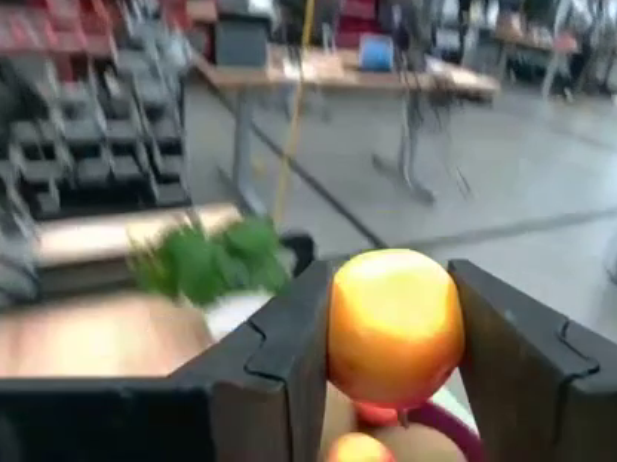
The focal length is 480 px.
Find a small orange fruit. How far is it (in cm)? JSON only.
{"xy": [393, 322], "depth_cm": 8.5}
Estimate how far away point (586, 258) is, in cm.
266.2
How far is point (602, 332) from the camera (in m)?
2.063
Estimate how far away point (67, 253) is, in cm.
63.1
